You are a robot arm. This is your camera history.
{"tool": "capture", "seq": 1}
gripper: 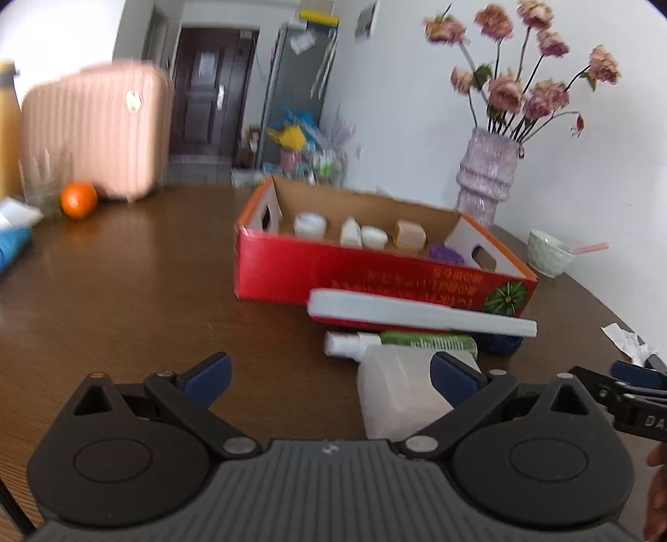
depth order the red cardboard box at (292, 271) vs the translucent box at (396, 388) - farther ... red cardboard box
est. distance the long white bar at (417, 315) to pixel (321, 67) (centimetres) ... 310.2
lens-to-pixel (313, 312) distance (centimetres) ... 25.0
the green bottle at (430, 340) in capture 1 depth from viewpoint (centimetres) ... 23.9
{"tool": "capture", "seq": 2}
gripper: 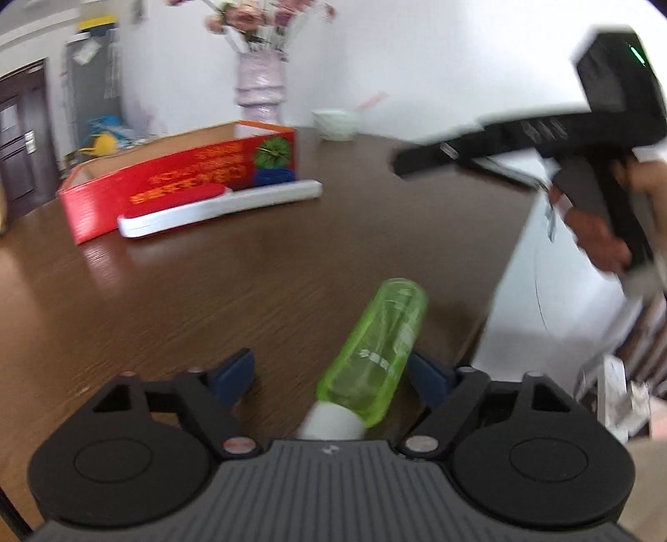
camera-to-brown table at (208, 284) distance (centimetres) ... 22.0
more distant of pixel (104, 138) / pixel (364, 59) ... pixel (104, 138)
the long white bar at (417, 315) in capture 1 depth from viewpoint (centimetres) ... 24.7
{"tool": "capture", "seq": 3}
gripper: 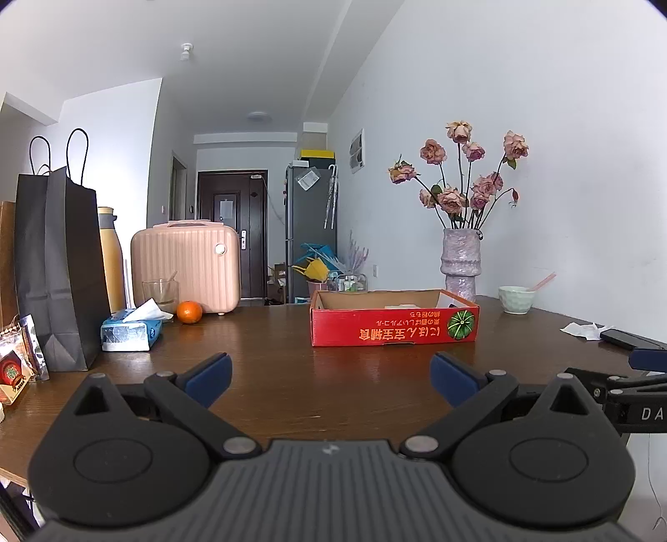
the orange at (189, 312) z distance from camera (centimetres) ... 68.4
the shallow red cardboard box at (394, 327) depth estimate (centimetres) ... 55.9
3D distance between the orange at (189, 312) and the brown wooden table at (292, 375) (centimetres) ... 38.2
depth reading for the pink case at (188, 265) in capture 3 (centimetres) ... 74.5
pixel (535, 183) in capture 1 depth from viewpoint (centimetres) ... 69.9
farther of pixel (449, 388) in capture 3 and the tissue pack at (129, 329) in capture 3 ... tissue pack at (129, 329) in capture 3
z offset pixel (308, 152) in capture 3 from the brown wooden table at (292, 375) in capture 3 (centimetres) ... 307.9
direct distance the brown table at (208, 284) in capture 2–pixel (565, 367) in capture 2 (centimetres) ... 84.5
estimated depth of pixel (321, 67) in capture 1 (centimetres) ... 254.4
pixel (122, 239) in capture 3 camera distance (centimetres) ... 250.8
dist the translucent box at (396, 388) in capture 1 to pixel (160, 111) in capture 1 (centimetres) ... 51.9
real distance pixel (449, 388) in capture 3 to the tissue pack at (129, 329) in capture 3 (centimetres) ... 55.2
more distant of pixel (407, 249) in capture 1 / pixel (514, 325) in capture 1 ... pixel (407, 249) in capture 1
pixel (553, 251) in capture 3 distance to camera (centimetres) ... 76.6
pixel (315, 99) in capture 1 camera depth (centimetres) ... 271.8
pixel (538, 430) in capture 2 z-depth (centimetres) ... 5.5
